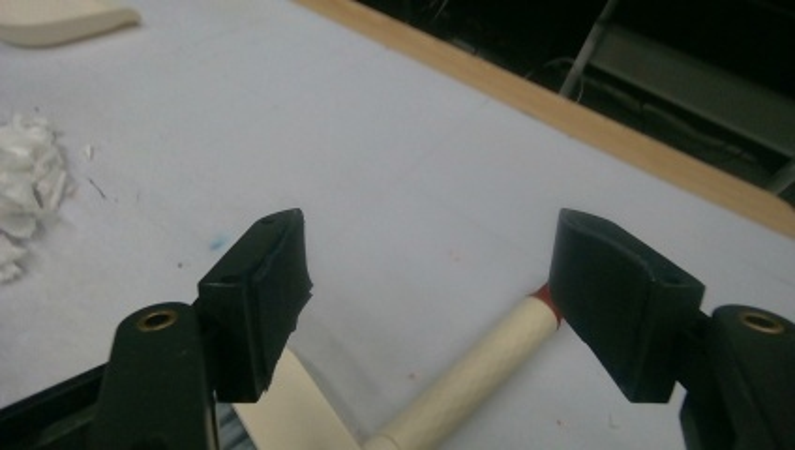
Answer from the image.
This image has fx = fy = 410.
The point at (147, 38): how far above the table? It's 0.000 m up.
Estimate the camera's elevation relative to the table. It's 0.196 m up.
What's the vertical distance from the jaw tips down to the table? I'd estimate 0.109 m.
